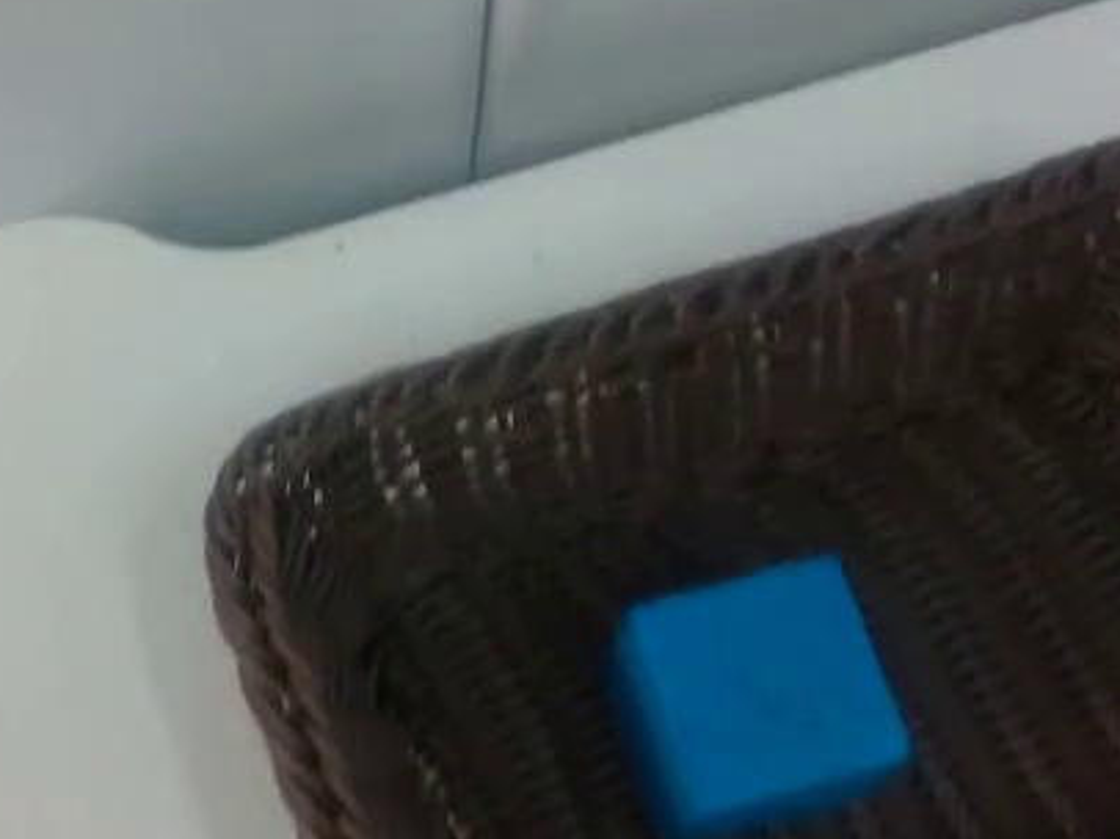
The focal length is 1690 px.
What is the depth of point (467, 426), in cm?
39.6
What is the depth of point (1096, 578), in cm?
43.2
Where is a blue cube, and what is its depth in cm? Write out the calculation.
Pixel: (760, 688)
Edge pixels: (633, 732), (877, 665)
Size in the image = √((877 − 633)² + (732 − 665)²) = 253 px
Physical size ≈ 5.4 cm
Distance from the camera = focal length × physical size ÷ size in the image = 1690 × 5.4 ÷ 253 = 36.1 cm
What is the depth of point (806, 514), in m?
0.441
